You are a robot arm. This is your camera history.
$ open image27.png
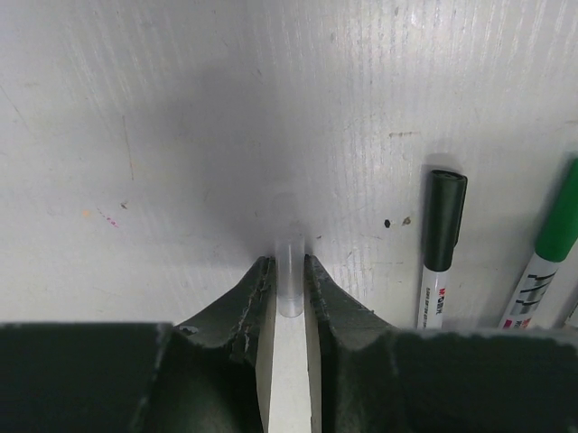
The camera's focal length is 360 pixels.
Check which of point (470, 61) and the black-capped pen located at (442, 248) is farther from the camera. black-capped pen located at (442, 248)
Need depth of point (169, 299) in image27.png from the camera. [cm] 16
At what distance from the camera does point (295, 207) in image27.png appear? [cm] 14
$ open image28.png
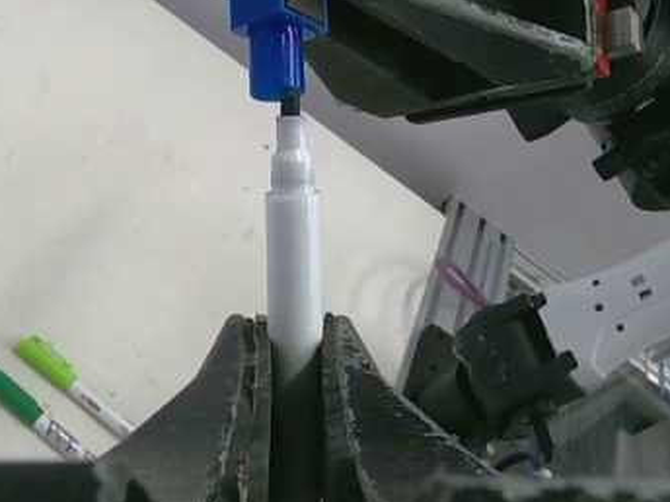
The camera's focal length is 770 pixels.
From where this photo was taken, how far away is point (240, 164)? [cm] 68
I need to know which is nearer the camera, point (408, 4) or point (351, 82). point (408, 4)
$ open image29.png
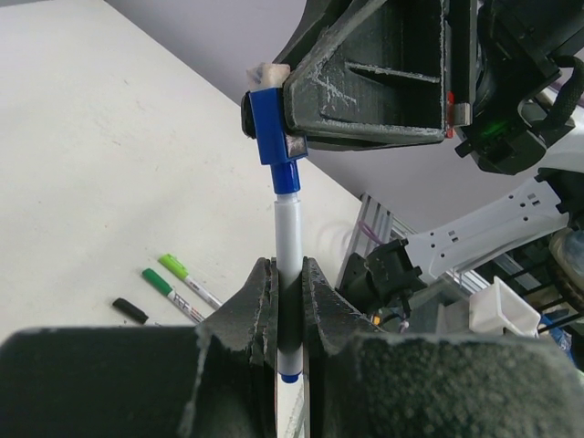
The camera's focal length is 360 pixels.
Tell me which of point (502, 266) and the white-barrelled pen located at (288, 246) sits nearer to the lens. white-barrelled pen located at (288, 246)
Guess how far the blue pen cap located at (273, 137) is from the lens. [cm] 11
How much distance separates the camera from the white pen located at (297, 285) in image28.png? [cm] 12
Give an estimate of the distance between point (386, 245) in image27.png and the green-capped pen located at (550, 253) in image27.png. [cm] 6
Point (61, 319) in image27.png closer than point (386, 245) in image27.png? no
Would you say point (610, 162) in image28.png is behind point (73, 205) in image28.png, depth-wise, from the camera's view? no
